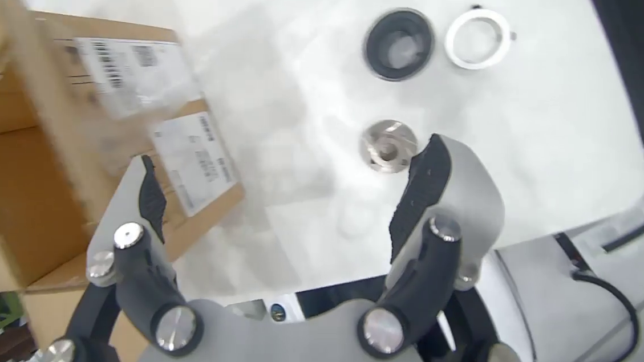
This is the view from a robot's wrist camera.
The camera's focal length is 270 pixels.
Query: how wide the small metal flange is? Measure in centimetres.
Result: 5.8 centimetres.
